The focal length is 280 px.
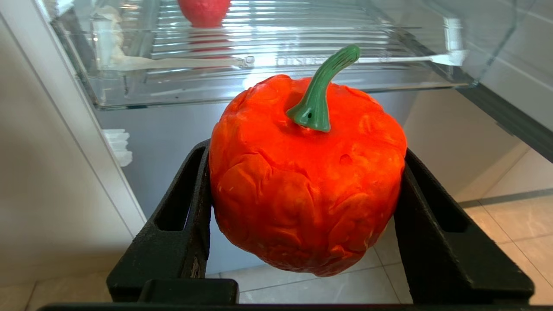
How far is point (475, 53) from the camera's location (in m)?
0.36

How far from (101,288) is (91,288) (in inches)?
1.64

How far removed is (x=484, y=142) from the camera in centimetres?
85.7

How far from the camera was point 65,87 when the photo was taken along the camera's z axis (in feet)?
1.61

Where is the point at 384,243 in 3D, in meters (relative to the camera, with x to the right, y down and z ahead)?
(0.418, 0.344, 1.075)

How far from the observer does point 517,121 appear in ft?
1.07

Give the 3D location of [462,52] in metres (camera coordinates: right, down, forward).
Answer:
(0.249, -0.137, 0.371)

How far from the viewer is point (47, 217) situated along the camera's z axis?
71.7 centimetres

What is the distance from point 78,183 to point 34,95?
24.3 cm

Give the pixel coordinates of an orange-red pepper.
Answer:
(306, 181)

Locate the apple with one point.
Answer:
(203, 11)

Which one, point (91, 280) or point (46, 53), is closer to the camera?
point (46, 53)

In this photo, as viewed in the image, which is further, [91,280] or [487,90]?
[91,280]

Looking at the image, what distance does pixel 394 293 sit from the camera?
0.95 m

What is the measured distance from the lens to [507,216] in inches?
46.85

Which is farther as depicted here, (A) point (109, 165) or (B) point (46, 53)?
(A) point (109, 165)

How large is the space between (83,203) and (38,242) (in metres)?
0.23

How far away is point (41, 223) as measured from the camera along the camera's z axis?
0.73m

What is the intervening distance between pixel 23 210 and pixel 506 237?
1.63m
